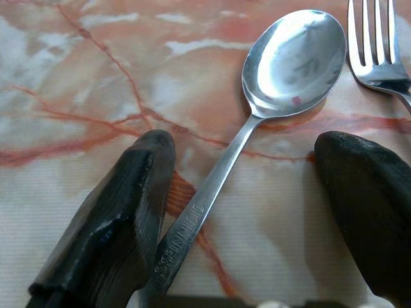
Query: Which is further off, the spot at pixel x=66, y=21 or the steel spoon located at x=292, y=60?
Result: The spot at pixel x=66, y=21
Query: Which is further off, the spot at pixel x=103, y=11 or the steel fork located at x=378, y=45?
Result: The spot at pixel x=103, y=11
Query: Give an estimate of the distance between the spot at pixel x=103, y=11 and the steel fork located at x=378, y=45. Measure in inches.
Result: 6.0 inches
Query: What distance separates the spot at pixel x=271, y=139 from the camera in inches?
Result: 4.1 inches
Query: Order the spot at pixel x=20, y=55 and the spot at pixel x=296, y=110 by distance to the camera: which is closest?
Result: The spot at pixel x=296, y=110
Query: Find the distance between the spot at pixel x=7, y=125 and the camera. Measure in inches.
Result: 4.5 inches
